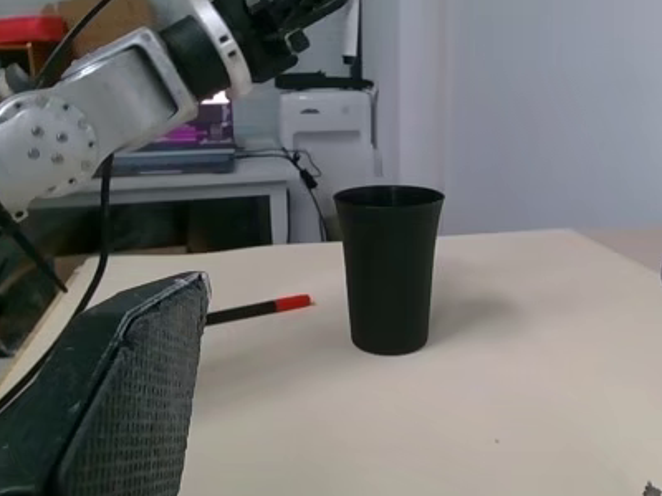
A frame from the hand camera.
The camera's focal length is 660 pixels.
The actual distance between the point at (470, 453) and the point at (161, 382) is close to 30.9 cm.
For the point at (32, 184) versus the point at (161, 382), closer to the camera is the point at (161, 382).
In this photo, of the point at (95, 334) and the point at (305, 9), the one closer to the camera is the point at (95, 334).
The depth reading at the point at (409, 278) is 46.8 cm.
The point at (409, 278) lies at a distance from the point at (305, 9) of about 19.5 cm.
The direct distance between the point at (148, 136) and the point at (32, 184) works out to 6.9 cm.
